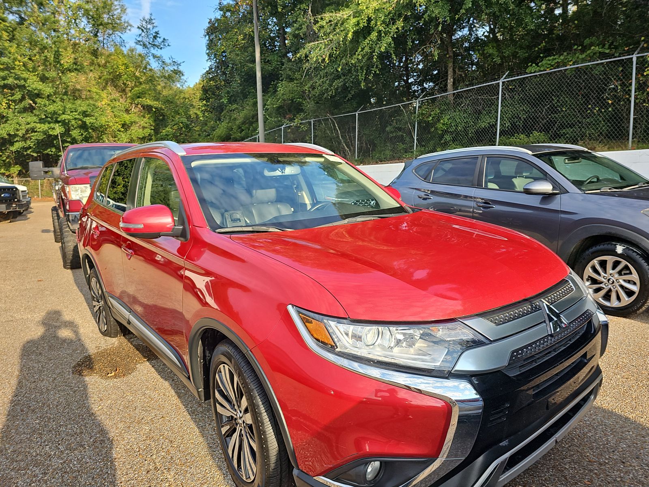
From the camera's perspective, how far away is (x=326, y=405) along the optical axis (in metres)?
1.66

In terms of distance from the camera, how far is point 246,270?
2082 mm

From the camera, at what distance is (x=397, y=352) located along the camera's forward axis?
1.67 metres

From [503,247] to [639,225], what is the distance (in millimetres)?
2796

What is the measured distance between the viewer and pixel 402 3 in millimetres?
12789

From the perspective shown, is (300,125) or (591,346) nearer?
(591,346)

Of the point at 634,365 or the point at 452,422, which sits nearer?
the point at 452,422

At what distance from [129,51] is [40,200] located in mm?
20476

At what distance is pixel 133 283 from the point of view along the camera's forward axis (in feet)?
10.8

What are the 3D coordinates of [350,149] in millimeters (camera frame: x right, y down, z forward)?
(970, -3523, 16875)

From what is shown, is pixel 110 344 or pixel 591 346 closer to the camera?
pixel 591 346

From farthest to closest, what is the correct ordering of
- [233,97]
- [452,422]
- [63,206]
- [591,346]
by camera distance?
[233,97] > [63,206] > [591,346] > [452,422]

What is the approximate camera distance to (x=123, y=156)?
4023mm

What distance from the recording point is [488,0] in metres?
12.4

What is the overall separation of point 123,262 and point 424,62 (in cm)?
1555

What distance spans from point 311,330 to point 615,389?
2617mm

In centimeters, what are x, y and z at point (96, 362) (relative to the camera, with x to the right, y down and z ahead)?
(-201, 105, 395)

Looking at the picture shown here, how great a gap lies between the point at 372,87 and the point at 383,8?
4947 mm

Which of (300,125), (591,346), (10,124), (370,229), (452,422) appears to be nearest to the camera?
(452,422)

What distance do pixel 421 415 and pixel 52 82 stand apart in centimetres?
3499

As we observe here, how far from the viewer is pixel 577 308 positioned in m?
2.15

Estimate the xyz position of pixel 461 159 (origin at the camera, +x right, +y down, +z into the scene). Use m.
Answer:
(1.88, -1.15, 6.14)

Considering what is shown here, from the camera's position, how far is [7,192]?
13.7 m
